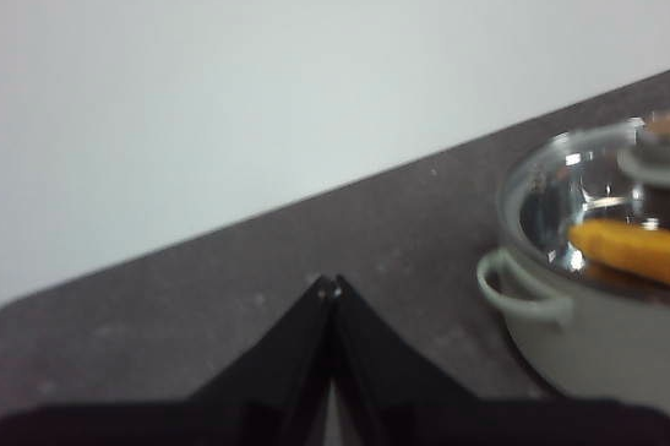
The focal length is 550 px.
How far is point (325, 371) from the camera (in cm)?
11.6
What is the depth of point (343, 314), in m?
0.108
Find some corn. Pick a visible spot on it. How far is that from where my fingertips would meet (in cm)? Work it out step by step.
Where the fingertips would meet: pixel (329, 294), depth ≈ 13.3 cm
Corn: pixel (651, 250), depth ≈ 44.0 cm
Ahead = object depth - fingertip depth = 44.0 - 13.3 = 30.7 cm
Right of the fingertips ≈ 25.2 cm
Down from the fingertips ≈ 2.7 cm
Distance = √(ahead² + right² + down²) = √(30.7² + 25.2² + 2.7²) = 39.8 cm
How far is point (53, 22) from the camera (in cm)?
67.1
